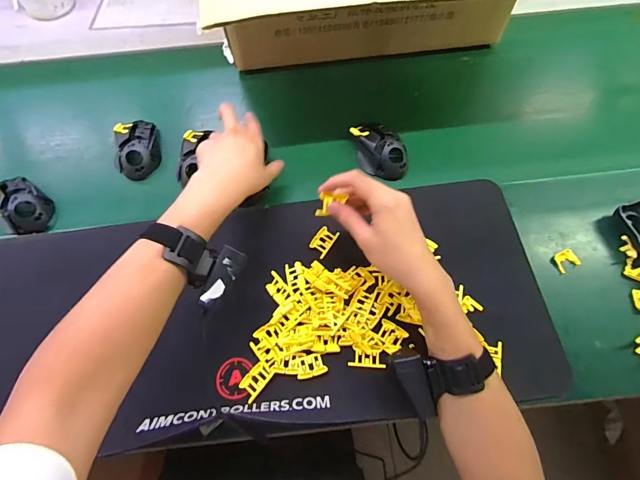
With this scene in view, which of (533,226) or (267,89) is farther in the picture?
(267,89)

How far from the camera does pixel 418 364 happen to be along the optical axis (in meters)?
0.370

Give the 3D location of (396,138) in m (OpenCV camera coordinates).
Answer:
(0.120, -0.160, 0.547)

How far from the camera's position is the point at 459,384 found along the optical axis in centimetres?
35.3

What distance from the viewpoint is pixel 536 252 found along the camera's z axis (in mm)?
482

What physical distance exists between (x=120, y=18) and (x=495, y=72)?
3.207 feet

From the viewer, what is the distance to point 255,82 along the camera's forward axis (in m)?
0.682

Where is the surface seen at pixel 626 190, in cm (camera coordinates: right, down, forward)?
(47.1, -7.5, 53.5)

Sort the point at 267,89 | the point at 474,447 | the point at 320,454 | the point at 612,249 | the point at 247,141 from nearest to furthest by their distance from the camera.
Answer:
the point at 474,447, the point at 247,141, the point at 612,249, the point at 320,454, the point at 267,89

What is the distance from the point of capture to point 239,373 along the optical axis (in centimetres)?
43.0

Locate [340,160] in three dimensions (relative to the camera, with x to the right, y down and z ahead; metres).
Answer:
(0.034, -0.131, 0.573)

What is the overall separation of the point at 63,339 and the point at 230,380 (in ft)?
0.664

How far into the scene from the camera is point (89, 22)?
0.764 metres

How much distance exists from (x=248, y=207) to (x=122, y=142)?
23.2cm

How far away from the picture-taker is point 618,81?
3.494 feet

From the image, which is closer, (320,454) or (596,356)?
(596,356)

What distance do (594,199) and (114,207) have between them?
2.477 ft

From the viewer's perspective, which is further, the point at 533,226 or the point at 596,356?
the point at 533,226

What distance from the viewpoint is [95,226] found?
56.1 cm

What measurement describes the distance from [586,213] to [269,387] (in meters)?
0.514

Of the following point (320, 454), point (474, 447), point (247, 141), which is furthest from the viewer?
point (320, 454)

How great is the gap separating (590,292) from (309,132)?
0.560m

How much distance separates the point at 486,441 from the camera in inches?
13.67
